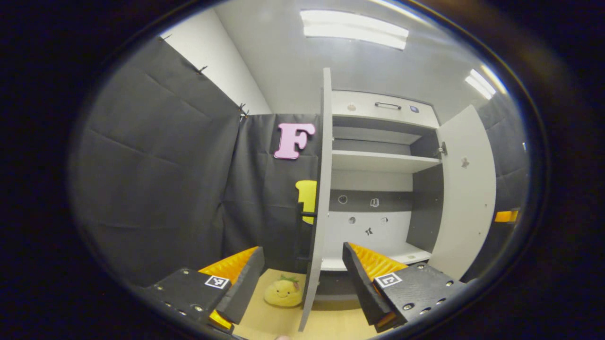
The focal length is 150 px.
Need depth of pixel (395, 223) from the camera. Give it in inches.
Estimated at 20.6 inches.

Distance of pixel (335, 106) relative to pixel (419, 168) in inches?
roughly 14.9 inches

Is pixel (249, 207) nearer to the camera than pixel (395, 249), or the other way round?
Pixel (395, 249) is in front.

I'd like the distance from the camera to pixel (335, 106). Give it in inches.
About 14.7 inches from the camera.

